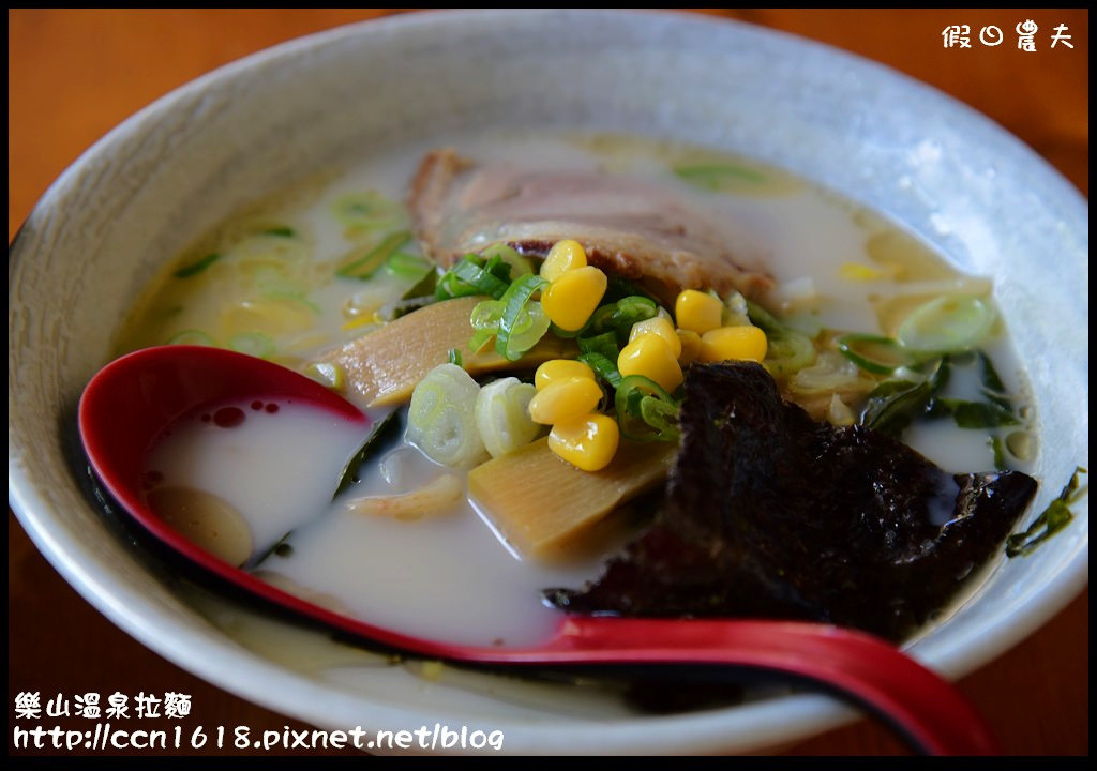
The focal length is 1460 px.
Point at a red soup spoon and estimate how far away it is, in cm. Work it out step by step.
Pixel: (573, 641)
Edge pixels: (79, 411), (994, 746)
Size in pixels = sqrt((994 - 79)^2 + (746 - 411)^2) = 974 px
Actual size: about 14.2 cm
Distance from the camera = focal length * actual size / size in pixels = 1460 * 14.2 / 974 = 21.3 cm
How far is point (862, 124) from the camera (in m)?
0.327
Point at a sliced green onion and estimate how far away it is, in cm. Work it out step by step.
Pixel: (947, 324)
Edge pixels: (896, 335), (994, 314)
Size in pixels = sqrt((994 - 896)^2 + (335 - 314)^2) = 100 px
Actual size: about 2.0 cm
Distance from the camera = focal length * actual size / size in pixels = 1460 * 2.0 / 100 = 29.2 cm
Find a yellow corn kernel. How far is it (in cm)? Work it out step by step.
Pixel: (565, 401)
Edge pixels: (530, 411), (600, 389)
Size in pixels = sqrt((600 - 530)^2 + (411 - 389)^2) = 73 px
Actual size: about 1.2 cm
Distance from the camera = focal length * actual size / size in pixels = 1460 * 1.2 / 73 = 24.0 cm
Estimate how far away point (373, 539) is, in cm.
24.0
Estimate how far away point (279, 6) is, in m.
0.401
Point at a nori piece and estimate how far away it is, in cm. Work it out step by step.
Pixel: (802, 520)
Edge pixels: (549, 590), (1016, 517)
Size in pixels = sqrt((1016 - 549)^2 + (590 - 517)^2) = 473 px
Actual size: about 7.1 cm
Distance from the camera = focal length * actual size / size in pixels = 1460 * 7.1 / 473 = 21.9 cm
